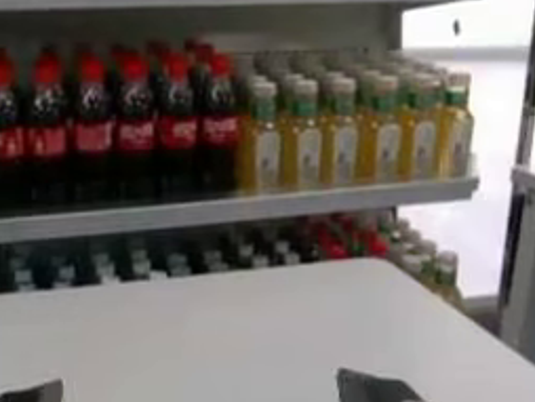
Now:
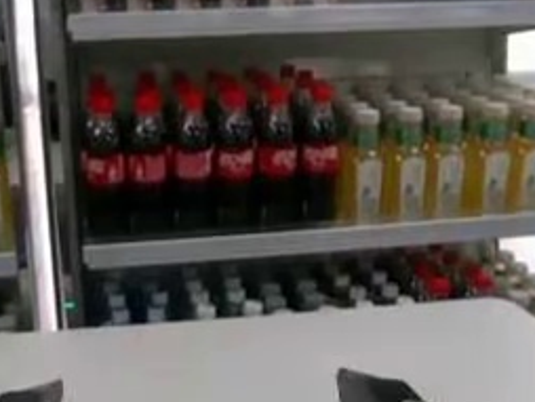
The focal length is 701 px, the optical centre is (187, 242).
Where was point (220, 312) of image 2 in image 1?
[125, 282]
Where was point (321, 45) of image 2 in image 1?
[218, 19]
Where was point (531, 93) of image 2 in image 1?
[422, 68]
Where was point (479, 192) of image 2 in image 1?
[372, 162]
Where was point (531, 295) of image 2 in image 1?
[424, 260]
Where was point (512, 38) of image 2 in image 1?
[405, 15]
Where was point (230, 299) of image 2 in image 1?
[135, 271]
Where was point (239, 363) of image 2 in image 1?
[124, 325]
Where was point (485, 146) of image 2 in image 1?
[377, 118]
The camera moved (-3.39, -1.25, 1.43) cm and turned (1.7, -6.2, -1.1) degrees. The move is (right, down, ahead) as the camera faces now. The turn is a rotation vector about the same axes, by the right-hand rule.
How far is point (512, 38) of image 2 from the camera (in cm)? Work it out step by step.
Same point in image 1: (405, 15)
Lens distortion: small
Without the rotation = (405, 15) rotated by (-1.7, 6.2, 1.1) degrees = (493, 34)
Disparity in x = 493 - 512 = -19 px
Pixels from centre = 493 - 187 = 306 px
Depth = (focal length × move right - pixels from centre × move ahead) / disparity = (701 × (-3.39) - 306 × 1.43) / (-19) = (-2376.39 - 437.58) / (-19) = -2813.97 / (-19) = 148.1 cm
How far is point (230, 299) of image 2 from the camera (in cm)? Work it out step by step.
Same point in image 1: (135, 271)
Lens distortion: small
Without the rotation = (135, 271) rotated by (-1.7, 6.2, 1.1) degrees = (210, 292)
Disparity in x = 210 - 230 = -20 px
Pixels from centre = 210 - 187 = 23 px
Depth = (focal length × move right - pixels from centre × move ahead) / disparity = (701 × (-3.39) - 23 × 1.43) / (-20) = (-2376.39 - 32.89) / (-20) = -2409.28 / (-20) = 120.5 cm
